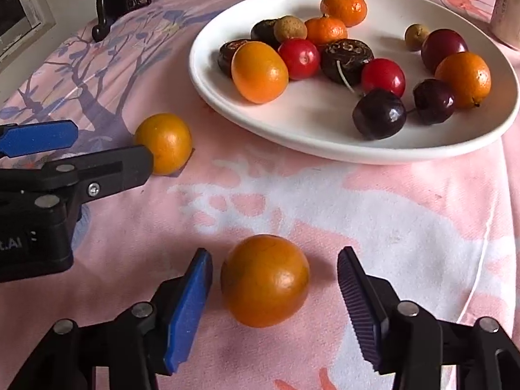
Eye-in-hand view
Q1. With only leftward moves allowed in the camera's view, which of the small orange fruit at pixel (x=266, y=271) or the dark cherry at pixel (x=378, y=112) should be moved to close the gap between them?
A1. the dark cherry

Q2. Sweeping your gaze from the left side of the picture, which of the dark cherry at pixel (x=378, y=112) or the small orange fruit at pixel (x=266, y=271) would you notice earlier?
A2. the small orange fruit

